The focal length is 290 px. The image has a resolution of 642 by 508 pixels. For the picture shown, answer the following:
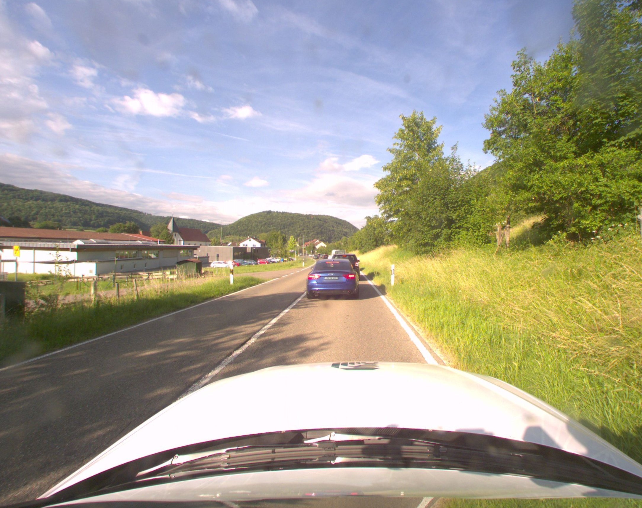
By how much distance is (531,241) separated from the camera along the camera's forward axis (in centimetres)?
1090

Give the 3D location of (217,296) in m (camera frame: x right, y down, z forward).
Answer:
(-3.75, 1.56, 11.07)

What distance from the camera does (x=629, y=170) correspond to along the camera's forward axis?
6.37 m

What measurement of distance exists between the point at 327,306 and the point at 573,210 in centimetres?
790

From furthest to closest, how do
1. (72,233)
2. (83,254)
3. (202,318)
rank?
(72,233) > (83,254) > (202,318)

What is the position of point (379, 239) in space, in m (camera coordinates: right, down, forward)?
(12.64, -2.88, 59.56)

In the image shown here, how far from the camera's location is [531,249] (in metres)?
8.98

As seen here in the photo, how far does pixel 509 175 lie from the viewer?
7.75m

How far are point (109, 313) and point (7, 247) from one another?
6.96 feet

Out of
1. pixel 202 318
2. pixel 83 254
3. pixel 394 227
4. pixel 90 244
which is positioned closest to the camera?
pixel 202 318

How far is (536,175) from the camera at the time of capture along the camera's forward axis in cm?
835

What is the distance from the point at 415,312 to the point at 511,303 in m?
2.05

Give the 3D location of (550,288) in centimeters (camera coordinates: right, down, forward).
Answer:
(495, 74, 569)

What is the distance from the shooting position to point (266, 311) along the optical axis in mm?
7930

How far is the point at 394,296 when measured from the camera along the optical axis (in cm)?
943

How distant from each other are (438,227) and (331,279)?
14.0 meters

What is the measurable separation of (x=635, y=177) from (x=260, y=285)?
1439cm

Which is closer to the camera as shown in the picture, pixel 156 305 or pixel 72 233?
pixel 156 305

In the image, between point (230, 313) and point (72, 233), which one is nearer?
point (230, 313)

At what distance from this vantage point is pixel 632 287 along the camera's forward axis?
4008 mm

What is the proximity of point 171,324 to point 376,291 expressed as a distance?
7319 mm

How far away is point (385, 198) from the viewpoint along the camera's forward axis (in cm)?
2580

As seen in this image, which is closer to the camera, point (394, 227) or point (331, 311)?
point (331, 311)
